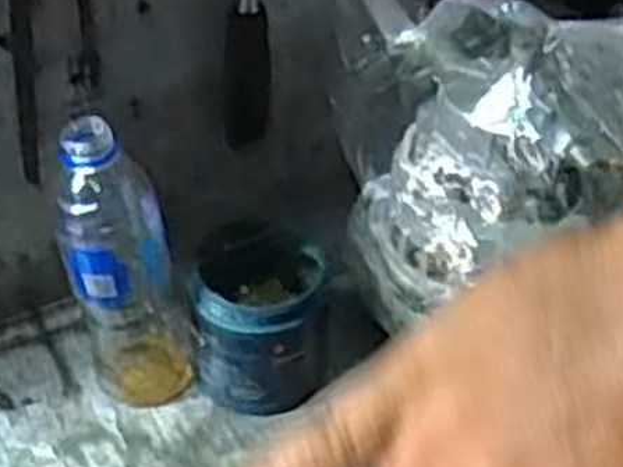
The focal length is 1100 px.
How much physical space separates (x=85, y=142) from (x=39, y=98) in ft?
0.269

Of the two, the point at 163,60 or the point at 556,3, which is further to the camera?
the point at 556,3

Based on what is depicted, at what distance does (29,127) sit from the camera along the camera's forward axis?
691 millimetres

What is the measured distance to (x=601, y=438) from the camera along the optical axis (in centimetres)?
27.5

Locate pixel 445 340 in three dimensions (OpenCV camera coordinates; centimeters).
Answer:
(3.6, 2.9, 29.7)

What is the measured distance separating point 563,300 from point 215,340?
449mm

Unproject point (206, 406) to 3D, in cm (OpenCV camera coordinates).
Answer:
(-7.0, 11.5, 75.1)

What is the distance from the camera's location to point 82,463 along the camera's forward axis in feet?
2.368

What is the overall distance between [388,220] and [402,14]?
0.144 metres

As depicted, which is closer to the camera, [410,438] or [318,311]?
[410,438]

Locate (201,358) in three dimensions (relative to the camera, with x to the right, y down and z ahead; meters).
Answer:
(-0.072, 0.082, 0.734)

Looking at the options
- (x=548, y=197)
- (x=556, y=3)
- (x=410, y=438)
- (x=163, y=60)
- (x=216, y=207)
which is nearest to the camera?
(x=410, y=438)

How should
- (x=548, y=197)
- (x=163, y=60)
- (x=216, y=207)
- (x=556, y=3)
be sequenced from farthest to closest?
(x=556, y=3)
(x=216, y=207)
(x=163, y=60)
(x=548, y=197)

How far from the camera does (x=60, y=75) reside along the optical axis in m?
0.681

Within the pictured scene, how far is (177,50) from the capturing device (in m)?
0.716

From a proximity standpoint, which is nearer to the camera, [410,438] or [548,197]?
[410,438]

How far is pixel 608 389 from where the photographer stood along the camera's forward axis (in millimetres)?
278

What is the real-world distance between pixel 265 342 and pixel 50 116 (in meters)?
0.196

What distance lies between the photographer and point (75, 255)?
65.8cm

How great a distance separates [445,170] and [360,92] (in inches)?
3.26

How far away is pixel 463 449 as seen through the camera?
0.283 metres

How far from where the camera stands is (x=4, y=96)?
67.1cm

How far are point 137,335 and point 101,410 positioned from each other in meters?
0.059
